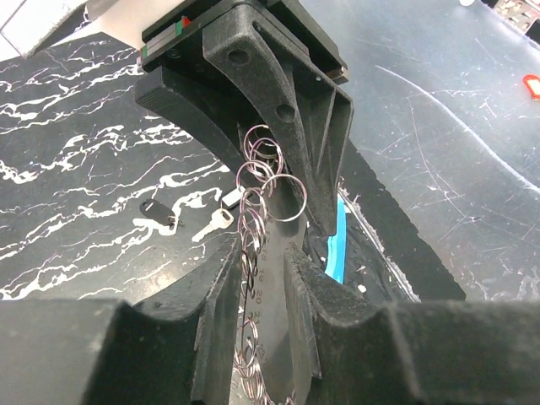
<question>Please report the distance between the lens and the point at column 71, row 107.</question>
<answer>47.0cm</answer>
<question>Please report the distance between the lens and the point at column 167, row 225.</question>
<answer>38.2cm</answer>
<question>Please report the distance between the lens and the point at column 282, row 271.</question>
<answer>16.1cm</answer>
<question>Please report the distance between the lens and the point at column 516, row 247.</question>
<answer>37.2cm</answer>
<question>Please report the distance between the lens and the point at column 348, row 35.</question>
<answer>54.5cm</answer>
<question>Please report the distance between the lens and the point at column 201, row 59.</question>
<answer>14.1cm</answer>
